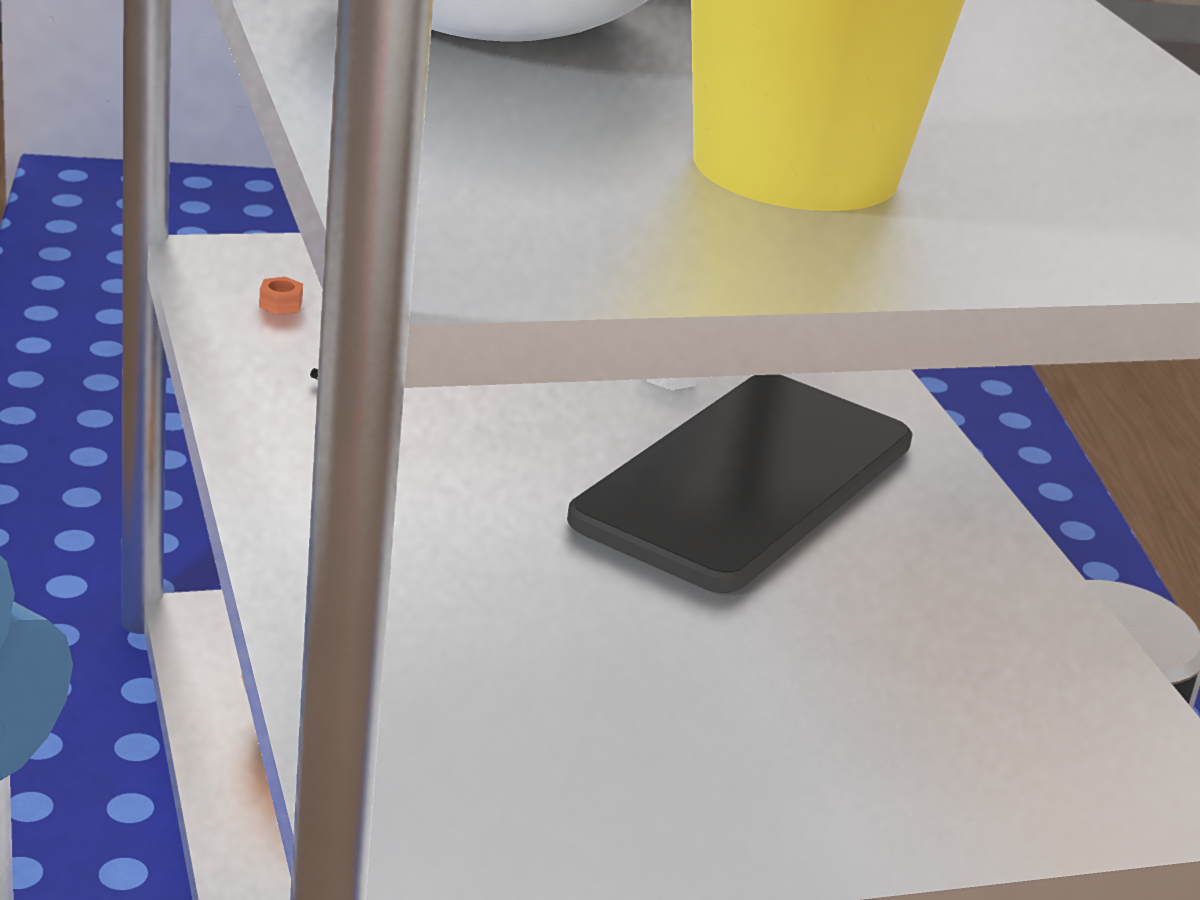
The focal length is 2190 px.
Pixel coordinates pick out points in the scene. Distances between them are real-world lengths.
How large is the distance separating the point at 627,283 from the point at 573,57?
15.0cm

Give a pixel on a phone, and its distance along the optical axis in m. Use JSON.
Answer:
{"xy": [740, 481], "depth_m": 0.782}

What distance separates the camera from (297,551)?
72.6 centimetres

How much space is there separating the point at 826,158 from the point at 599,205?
5.8 cm

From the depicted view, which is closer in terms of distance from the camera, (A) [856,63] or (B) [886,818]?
(A) [856,63]

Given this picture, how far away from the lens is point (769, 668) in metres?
0.697

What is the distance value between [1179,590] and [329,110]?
2272 mm

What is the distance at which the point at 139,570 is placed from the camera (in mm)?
996

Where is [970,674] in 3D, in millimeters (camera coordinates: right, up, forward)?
(120, -73, 707)

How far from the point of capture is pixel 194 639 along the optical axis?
3.239ft

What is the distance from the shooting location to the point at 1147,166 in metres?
0.609

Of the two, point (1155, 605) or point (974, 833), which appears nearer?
point (974, 833)

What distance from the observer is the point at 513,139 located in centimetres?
57.4

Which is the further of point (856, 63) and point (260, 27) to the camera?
point (260, 27)

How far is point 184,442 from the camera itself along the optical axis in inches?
45.97

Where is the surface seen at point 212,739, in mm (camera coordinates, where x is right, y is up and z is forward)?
(-164, -123, 926)

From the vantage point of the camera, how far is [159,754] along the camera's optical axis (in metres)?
0.938

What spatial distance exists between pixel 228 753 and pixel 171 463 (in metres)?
0.267
